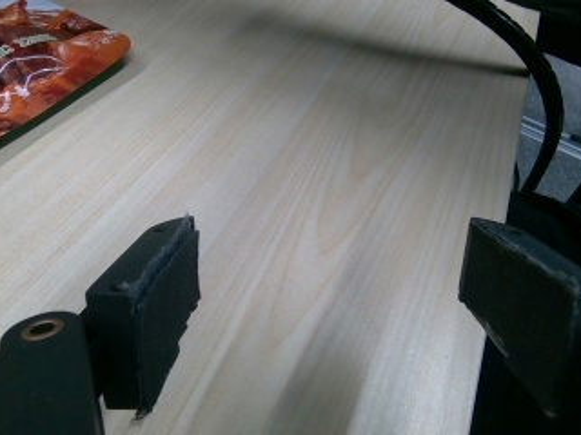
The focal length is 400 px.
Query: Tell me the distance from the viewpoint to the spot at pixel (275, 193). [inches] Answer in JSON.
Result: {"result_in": 6.5}
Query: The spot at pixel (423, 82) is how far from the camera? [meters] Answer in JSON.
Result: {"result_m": 0.224}
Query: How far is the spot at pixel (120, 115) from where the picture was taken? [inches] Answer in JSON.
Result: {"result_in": 6.9}
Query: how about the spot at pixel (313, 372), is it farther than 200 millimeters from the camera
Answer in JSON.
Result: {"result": false}
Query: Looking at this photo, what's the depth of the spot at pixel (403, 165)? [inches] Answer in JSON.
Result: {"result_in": 7.3}
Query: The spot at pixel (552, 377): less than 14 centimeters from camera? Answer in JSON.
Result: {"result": true}
